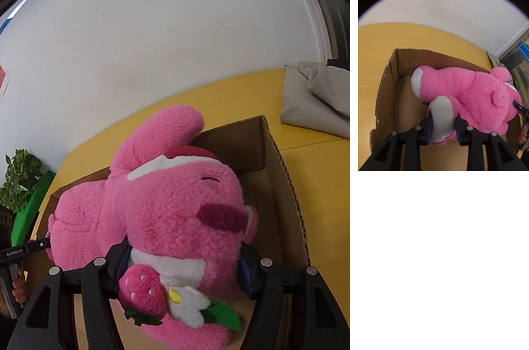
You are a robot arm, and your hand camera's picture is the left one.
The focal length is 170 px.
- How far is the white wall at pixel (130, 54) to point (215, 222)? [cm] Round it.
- Approximately 67 centimetres
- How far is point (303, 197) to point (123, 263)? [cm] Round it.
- Approximately 21 centimetres
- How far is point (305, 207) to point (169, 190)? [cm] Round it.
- Approximately 18 centimetres
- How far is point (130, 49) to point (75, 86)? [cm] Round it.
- Approximately 31 centimetres
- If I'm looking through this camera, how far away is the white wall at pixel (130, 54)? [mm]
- Approximately 497 millimetres
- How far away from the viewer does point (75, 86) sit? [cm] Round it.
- Approximately 58 centimetres
